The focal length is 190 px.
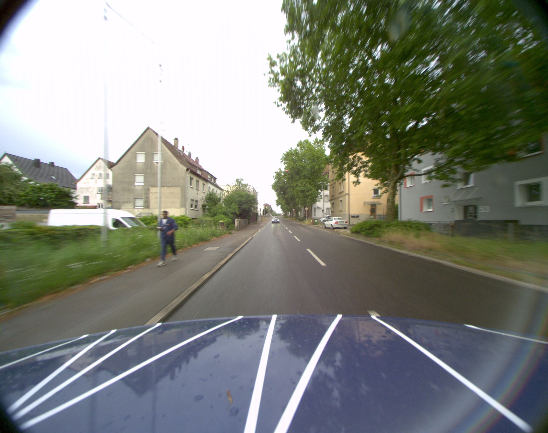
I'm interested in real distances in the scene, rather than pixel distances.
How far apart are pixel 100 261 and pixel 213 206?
20575mm

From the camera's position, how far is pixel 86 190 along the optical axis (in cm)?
3373

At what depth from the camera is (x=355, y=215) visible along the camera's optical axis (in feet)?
104

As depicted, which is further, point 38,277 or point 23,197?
point 23,197

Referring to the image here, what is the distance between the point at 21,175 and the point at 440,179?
42207 millimetres

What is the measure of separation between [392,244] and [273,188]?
48169 millimetres

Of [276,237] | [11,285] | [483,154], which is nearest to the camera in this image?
[11,285]

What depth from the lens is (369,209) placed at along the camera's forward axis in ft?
104

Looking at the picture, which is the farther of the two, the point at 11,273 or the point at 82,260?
the point at 82,260

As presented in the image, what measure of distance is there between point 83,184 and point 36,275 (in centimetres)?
4104

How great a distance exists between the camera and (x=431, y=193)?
18.0 m

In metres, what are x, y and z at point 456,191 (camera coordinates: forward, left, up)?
(15.46, -14.61, 2.19)

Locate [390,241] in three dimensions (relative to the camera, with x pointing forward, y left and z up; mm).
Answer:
(8906, -5342, -1079)

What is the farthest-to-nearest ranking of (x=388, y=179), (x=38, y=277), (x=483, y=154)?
(x=388, y=179)
(x=483, y=154)
(x=38, y=277)

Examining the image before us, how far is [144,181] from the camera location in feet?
76.2

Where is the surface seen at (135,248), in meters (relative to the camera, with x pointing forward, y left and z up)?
(7.12, 5.16, -1.12)

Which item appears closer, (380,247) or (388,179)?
(380,247)

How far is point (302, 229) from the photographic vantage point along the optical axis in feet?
73.1

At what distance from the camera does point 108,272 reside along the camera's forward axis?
4.98m

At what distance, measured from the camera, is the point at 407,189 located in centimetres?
2125

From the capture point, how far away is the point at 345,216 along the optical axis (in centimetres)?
3219

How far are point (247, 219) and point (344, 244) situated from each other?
20731 millimetres

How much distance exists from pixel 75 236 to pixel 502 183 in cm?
2332
